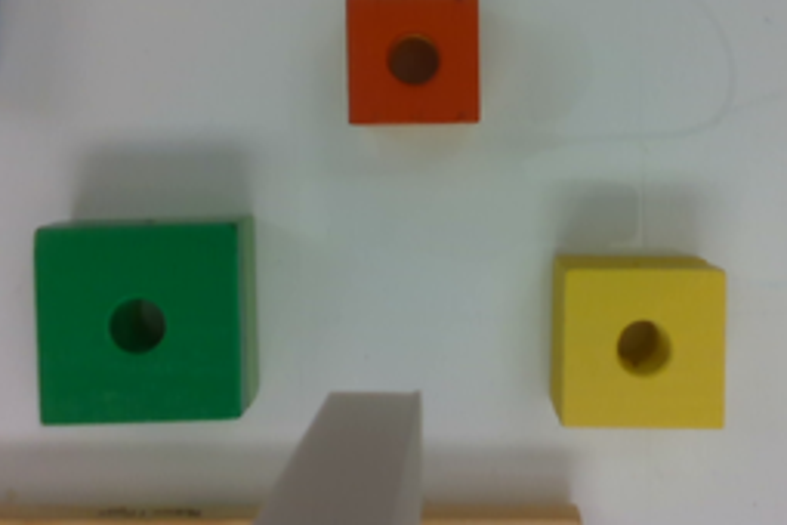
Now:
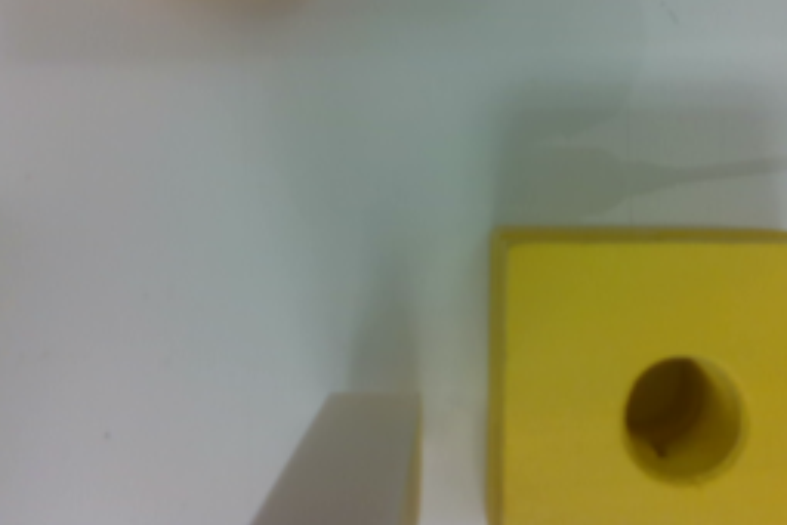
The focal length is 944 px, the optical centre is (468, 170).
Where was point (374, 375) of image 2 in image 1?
[495, 327]
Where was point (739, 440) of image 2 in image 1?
[668, 357]
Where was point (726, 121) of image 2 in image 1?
[671, 202]
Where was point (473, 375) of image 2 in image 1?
[544, 327]
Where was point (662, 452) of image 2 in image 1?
[634, 363]
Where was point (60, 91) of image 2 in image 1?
[343, 188]
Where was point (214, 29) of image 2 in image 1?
[417, 157]
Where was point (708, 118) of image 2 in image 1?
[662, 200]
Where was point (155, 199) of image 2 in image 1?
[389, 241]
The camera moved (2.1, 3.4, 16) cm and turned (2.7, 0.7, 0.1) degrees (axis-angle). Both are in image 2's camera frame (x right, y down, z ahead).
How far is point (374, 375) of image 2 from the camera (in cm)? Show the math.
In image 1: (495, 327)
Lens distortion: small
Without the rotation = (495, 327) rotated by (-2.7, -0.7, -0.1) degrees = (484, 373)
Shift in x = 484 − 374 = 110 px
Pixels from centre = 484 − 468 = 16 px
Depth = (focal length × move right − pixels from centre × move ahead) ÷ shift = (944 × 2.1 − 16 × 16) ÷ 110 = (1982.4 − 256) ÷ 110 = 1726.4 ÷ 110 = 15.7 cm
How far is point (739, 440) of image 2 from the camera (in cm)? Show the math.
In image 1: (668, 357)
Lens distortion: small
Without the rotation = (668, 357) rotated by (-2.7, -0.7, -0.1) degrees = (658, 403)
Shift in x = 658 − 739 = -81 px
Pixels from centre = 658 − 468 = 190 px
Depth = (focal length × move right − pixels from centre × move ahead) ÷ shift = (944 × 2.1 − 190 × 16) ÷ (-81) = (1982.4 − 3040) ÷ (-81) = -1057.6 ÷ (-81) = 13.1 cm
